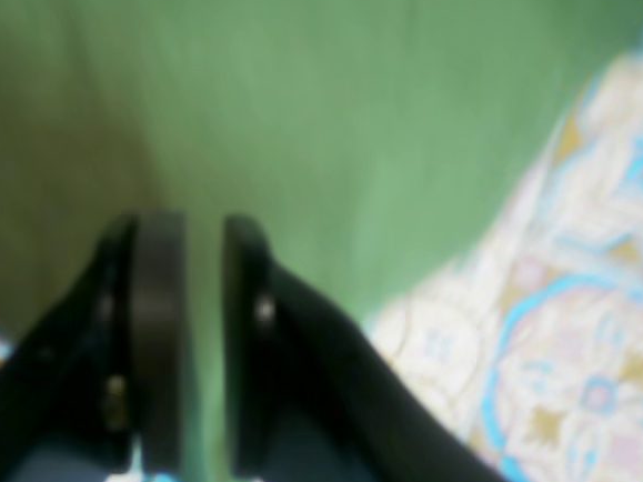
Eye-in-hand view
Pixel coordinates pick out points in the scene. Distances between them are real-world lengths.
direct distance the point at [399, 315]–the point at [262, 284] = 119 mm
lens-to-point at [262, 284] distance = 94 mm
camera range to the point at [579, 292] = 235 mm
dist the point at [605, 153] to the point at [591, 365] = 76 mm
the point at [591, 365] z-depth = 233 mm
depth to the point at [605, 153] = 246 mm
